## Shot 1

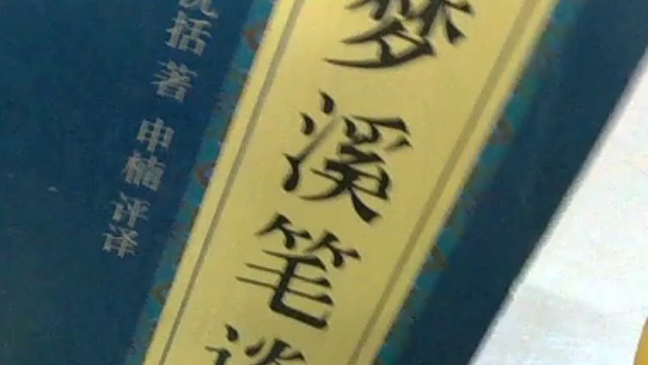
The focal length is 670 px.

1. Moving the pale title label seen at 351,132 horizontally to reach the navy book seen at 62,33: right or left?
Left.
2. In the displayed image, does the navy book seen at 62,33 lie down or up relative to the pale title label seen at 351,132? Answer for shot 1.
Up.
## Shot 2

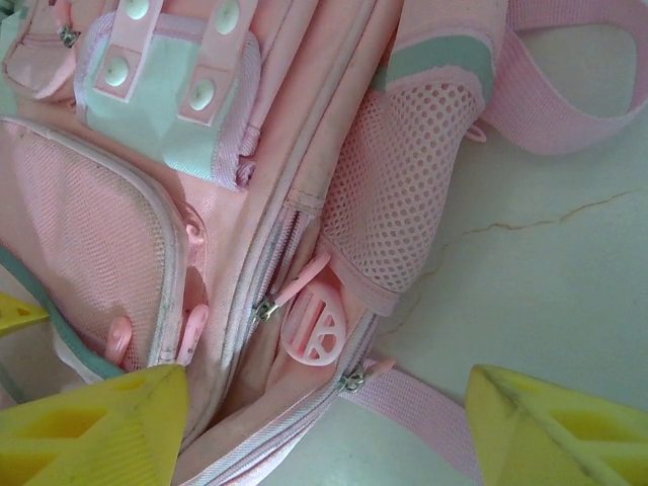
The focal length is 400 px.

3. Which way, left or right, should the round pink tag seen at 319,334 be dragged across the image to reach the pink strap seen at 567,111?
Right.
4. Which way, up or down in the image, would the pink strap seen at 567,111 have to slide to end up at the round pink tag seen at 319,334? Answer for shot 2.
Down.
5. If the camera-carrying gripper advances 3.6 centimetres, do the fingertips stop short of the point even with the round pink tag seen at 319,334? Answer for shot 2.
Yes.
